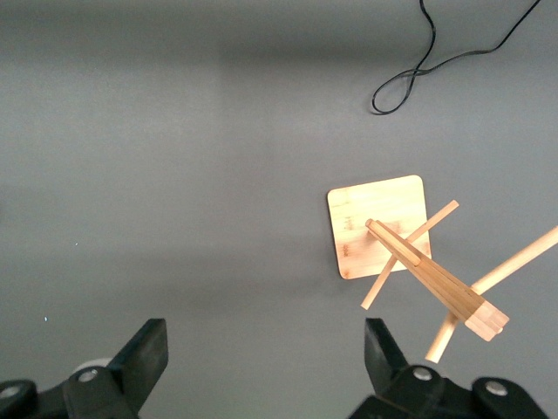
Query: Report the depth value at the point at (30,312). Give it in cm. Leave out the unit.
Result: 62.5
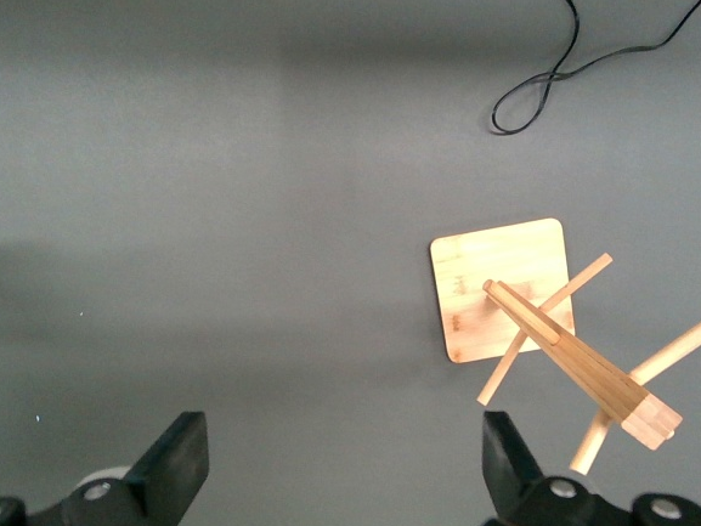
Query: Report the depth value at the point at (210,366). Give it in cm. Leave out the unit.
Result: 61.8
